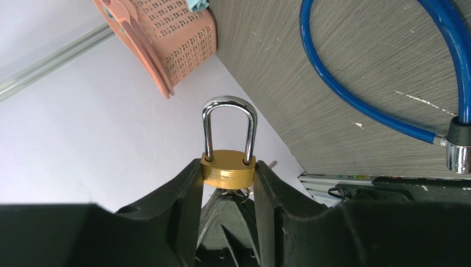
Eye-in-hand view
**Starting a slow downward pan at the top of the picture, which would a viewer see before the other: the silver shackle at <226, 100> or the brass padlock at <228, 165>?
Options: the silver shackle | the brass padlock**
the silver shackle

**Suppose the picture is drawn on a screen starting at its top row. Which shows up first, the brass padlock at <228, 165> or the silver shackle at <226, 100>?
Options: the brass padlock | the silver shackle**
the silver shackle

